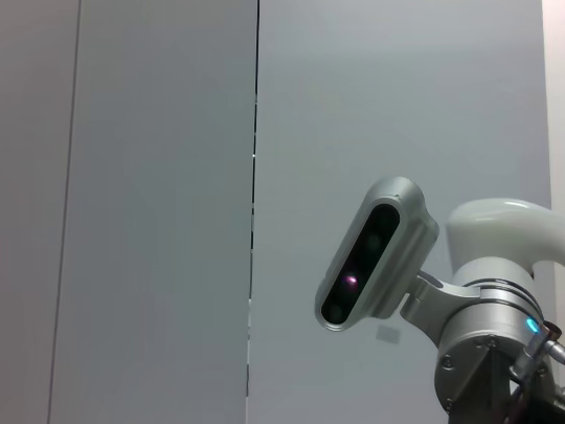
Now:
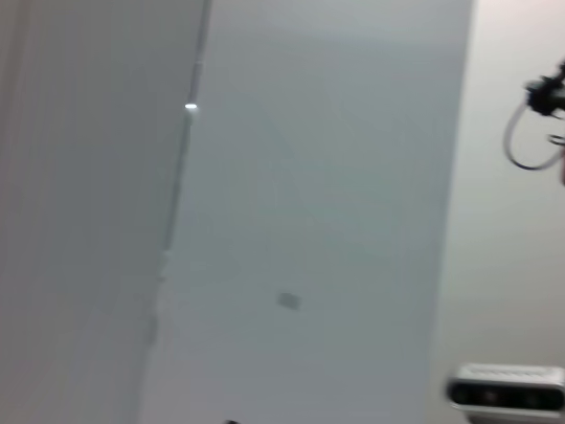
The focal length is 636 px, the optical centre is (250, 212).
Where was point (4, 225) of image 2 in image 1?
[97, 278]
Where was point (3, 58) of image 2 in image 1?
[81, 110]
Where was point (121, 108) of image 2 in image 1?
[200, 149]
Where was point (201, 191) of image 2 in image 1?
[288, 225]
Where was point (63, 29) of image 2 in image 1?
[136, 77]
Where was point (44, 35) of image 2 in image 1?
[118, 83]
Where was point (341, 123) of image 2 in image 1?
[430, 136]
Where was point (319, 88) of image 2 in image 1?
[401, 103]
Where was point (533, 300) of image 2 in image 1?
out of view
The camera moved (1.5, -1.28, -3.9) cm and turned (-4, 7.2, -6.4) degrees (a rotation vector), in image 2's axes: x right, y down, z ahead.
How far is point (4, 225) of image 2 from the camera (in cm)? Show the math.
Match in image 1: (97, 278)
Lens distortion: small
Without the rotation = (97, 278) rotated by (4, -7.2, 6.4) degrees = (6, 213)
Shift in y = 213 − 225 = -12 px
Pixels from centre = 213 − 212 = 1 px
Depth = (focal length × move down − pixels from centre × move ahead) / shift = (636 × (-1.28) − 1 × (-3.9)) / (-12) = (-814.08 − (-3.9)) / (-12) = -810.18 / (-12) = 67.5 cm
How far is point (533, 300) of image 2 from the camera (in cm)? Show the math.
Match in image 1: out of view, so can't triangulate
Depth ≈ 154.9 cm
